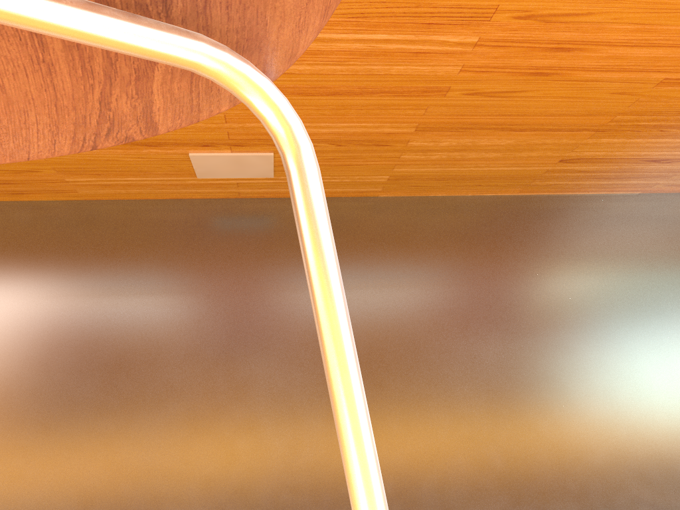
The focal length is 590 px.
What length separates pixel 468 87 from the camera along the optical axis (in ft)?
2.16

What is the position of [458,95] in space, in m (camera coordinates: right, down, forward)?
(0.14, -0.18, 0.68)

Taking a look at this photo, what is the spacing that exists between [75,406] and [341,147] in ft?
1.87

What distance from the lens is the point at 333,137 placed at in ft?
2.55

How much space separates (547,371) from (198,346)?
0.59 meters

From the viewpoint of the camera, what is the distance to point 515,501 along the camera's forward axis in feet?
3.13

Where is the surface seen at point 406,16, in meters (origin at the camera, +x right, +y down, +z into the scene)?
(0.06, -0.21, 0.53)

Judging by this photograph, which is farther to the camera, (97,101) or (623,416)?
(623,416)

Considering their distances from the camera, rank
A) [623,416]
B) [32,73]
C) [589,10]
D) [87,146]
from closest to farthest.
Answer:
[32,73] → [87,146] → [589,10] → [623,416]

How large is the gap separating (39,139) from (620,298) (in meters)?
1.04

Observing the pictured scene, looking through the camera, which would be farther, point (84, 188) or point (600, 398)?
point (600, 398)

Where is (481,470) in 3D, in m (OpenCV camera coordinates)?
(0.23, 0.35, 0.96)

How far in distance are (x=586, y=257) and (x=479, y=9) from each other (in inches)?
26.1

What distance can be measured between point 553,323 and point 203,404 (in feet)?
1.99

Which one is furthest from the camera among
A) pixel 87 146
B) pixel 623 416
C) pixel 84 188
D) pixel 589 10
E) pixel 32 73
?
pixel 623 416

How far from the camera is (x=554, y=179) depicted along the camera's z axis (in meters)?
0.99

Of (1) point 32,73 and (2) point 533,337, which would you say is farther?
(2) point 533,337

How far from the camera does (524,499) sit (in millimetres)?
955

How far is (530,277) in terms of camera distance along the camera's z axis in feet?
3.40

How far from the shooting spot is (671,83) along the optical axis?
673mm

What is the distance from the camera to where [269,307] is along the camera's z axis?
3.20ft

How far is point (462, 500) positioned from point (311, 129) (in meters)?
0.63

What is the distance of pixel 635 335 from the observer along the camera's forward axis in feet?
3.40
